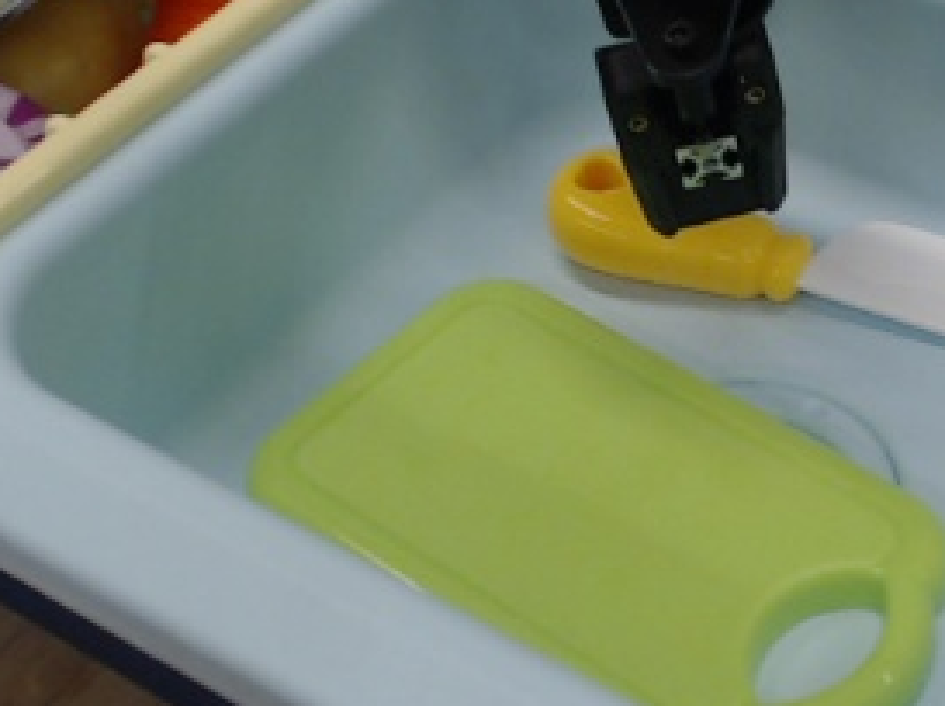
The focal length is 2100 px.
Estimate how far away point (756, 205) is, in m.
0.39
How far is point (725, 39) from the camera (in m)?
0.33
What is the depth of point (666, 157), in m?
0.35
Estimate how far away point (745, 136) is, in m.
0.35
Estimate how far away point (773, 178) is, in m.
0.37
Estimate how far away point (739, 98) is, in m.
0.35
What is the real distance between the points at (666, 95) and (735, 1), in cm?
2.0
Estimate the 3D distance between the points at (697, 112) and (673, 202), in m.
0.05
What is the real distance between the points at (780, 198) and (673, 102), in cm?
4.2
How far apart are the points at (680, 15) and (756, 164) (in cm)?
5.1
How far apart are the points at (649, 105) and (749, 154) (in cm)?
3.5
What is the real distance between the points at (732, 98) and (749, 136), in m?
0.01
